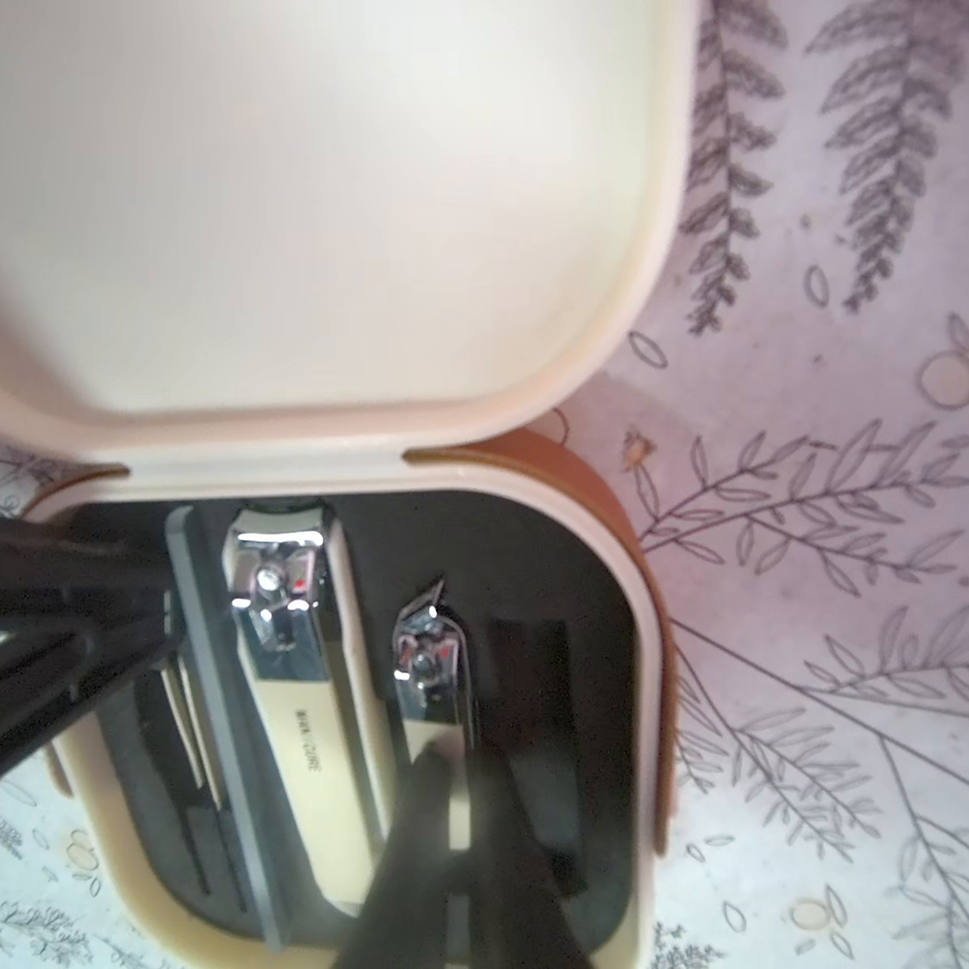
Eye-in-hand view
To line the gripper up with the cream case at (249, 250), it needs to move 1.1 inches to the left.
For the fingertips to be even with the small clipper at (286, 553), the arm must advance 0.3 inches.
The lateral correction needed for the small clipper at (286, 553) is to the left.
